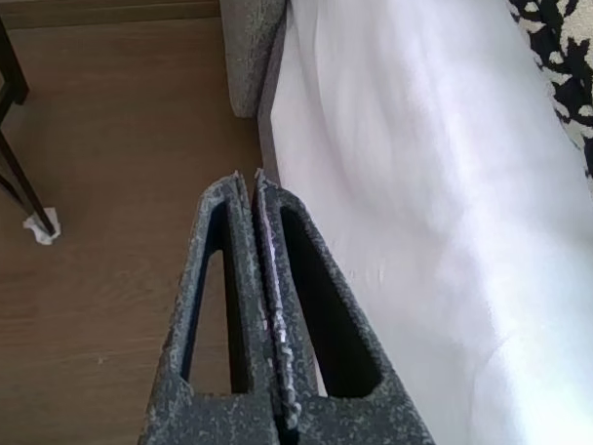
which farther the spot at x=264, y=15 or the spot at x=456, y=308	the spot at x=264, y=15
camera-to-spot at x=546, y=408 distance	25 centimeters
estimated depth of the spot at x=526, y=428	25 centimeters
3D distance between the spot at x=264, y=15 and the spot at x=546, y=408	45 centimeters
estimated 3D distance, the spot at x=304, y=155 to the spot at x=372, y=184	14 centimeters
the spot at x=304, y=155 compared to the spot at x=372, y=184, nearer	the spot at x=372, y=184
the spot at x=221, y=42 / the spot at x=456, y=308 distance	84 centimeters
